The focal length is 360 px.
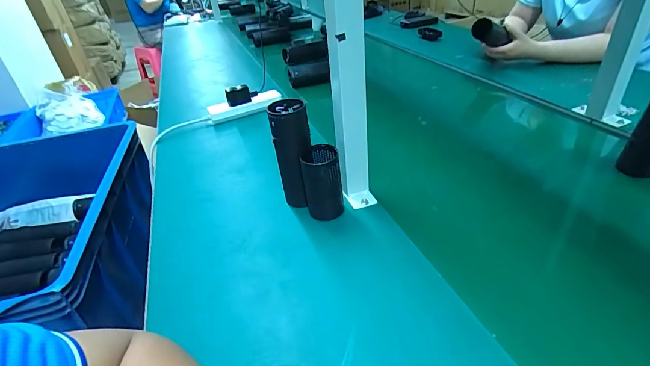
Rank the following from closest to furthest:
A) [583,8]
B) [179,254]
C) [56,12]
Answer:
[179,254]
[583,8]
[56,12]

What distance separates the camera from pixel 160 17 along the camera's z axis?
2373 mm

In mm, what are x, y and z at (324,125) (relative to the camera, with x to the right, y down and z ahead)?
(-3, -173, 1077)

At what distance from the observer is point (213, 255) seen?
0.50 m

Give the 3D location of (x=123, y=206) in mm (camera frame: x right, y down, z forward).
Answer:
(-422, 50, 746)

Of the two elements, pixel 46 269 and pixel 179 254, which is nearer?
pixel 179 254

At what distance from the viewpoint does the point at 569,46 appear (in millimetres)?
934

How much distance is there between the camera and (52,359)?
0.23 metres

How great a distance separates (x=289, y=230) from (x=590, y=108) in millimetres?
655

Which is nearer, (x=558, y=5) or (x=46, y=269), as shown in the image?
(x=46, y=269)

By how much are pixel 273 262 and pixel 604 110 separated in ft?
2.26

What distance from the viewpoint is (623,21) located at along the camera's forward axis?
24.54 inches

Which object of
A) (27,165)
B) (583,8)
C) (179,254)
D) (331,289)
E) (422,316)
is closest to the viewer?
(422,316)

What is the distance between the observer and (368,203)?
1.817 feet

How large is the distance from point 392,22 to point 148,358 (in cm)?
158.9

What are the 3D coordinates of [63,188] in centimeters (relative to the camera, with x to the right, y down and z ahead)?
(-68.0, 1.3, 92.8)

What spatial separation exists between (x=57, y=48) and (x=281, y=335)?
92.84 inches

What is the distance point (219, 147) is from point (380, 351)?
0.55m

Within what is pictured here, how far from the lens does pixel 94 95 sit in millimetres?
1696

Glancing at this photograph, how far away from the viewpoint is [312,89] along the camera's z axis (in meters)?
1.05

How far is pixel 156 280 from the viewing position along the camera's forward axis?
18.50 inches

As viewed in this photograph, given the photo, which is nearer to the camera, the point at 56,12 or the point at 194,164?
the point at 194,164

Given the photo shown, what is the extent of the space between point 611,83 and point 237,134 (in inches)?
29.93
